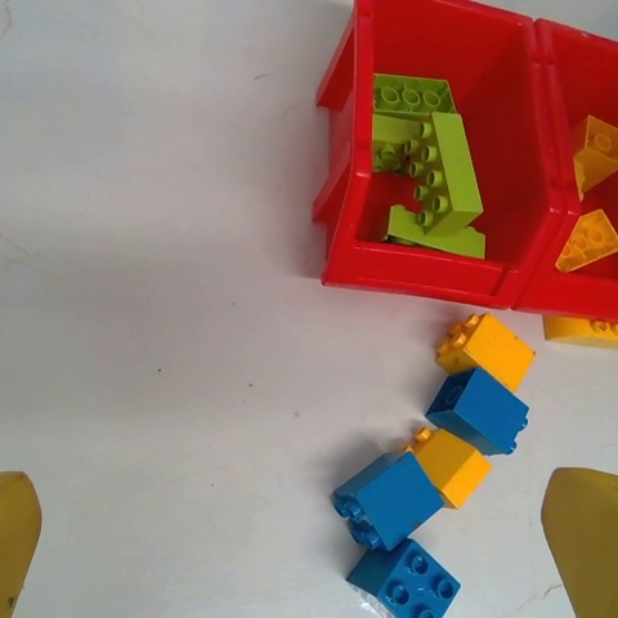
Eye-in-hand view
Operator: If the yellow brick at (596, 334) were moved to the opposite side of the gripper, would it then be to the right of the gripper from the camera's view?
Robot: no
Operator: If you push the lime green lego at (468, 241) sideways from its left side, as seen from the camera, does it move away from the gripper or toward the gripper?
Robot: away from the gripper
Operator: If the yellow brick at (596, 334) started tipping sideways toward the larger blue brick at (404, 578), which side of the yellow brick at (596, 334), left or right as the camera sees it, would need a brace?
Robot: left
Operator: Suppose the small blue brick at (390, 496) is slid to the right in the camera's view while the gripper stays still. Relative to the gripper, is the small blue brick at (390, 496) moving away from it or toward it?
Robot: away from it
